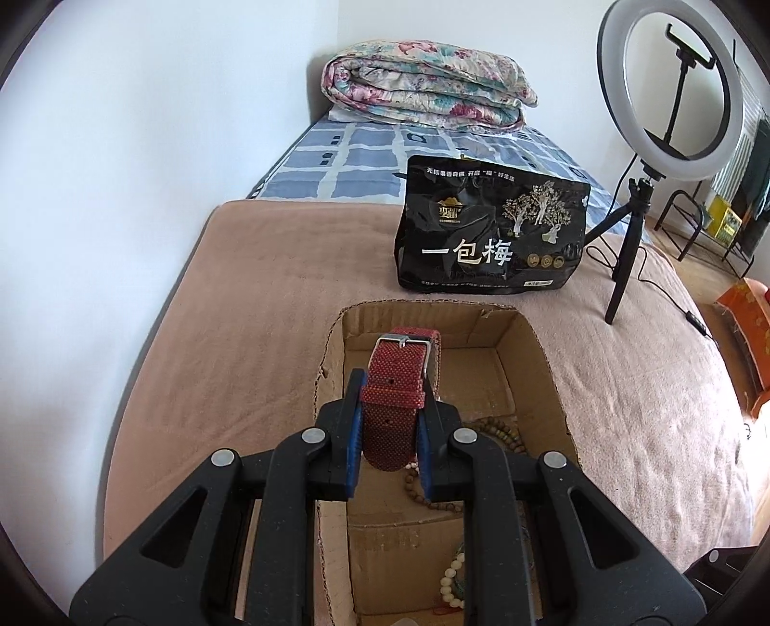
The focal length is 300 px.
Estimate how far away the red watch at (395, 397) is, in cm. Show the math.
Real span ~ 2.1 cm
Edges: (361, 394), (424, 401)
Apparent span = sqrt((424 - 361)**2 + (401 - 394)**2) = 63 px
Depth = focal length * real span / apparent span = 300 * 2.1 / 63 = 10.0 cm
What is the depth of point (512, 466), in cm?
6.9
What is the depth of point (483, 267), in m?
0.33
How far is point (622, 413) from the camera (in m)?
0.24
